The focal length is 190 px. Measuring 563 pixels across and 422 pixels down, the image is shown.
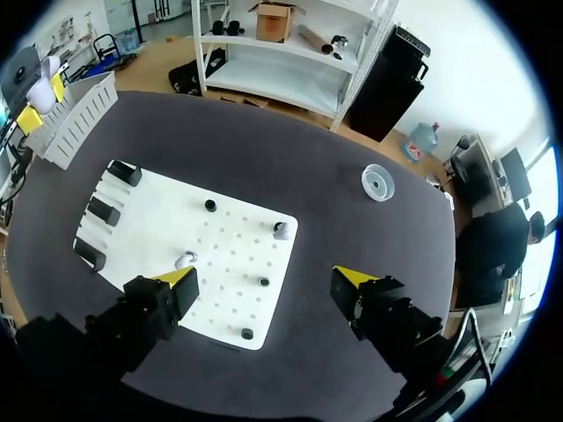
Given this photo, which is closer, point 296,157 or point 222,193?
point 222,193

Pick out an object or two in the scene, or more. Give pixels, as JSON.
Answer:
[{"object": "small clear round dish", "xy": [378, 182]}]

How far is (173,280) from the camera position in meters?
0.074

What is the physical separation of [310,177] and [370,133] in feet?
4.896

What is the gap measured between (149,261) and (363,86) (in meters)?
1.808

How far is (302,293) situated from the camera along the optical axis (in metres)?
0.190

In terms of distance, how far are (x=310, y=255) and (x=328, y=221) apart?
5.1 centimetres

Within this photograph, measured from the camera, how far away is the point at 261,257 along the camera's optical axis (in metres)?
0.195

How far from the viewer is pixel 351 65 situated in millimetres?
820

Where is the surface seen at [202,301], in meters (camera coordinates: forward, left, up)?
(0.168, 0.071, -0.102)

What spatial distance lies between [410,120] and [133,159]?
6.999ft

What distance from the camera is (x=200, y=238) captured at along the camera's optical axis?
0.632 feet

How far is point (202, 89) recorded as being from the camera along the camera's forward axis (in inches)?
50.20

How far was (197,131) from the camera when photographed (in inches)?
10.03

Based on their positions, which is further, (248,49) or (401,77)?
(248,49)

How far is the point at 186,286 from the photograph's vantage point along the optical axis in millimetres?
82

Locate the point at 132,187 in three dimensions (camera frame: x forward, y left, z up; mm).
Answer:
(201, 187, 24)

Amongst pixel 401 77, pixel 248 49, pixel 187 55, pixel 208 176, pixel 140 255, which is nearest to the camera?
pixel 140 255
